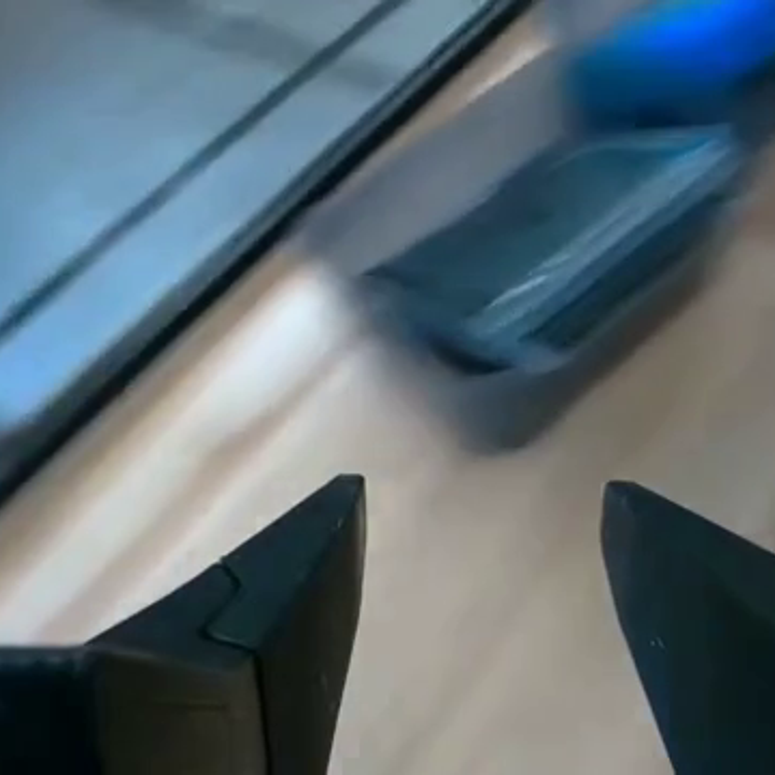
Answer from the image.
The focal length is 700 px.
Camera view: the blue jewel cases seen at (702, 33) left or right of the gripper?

right

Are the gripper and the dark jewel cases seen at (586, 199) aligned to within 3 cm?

No

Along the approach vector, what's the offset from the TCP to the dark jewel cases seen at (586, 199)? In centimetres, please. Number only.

24.8

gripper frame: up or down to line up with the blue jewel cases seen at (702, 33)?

up

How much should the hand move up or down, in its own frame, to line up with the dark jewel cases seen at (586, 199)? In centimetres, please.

up 3.0

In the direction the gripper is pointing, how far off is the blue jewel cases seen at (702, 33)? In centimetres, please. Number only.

32.3

